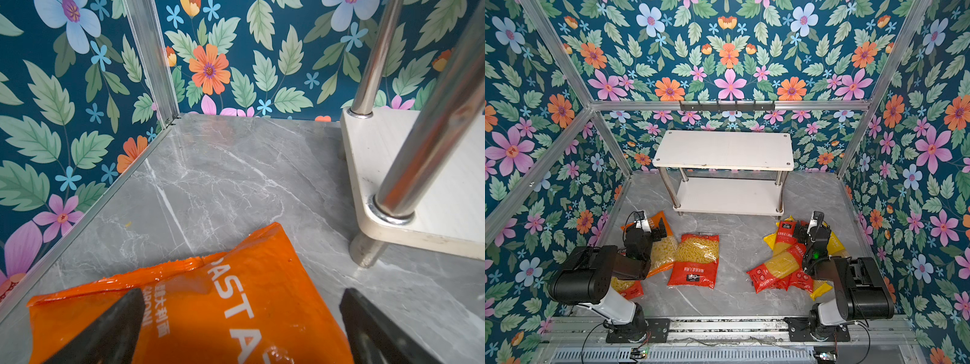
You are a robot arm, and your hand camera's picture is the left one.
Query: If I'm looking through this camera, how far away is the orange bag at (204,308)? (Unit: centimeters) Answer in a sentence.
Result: By my estimate, the orange bag at (204,308) is 11.6 centimetres from the camera.
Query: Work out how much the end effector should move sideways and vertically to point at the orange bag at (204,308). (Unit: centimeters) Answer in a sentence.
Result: The planar move that aligns the end effector with the orange bag at (204,308) is 2.2 centimetres left and 2.3 centimetres down.
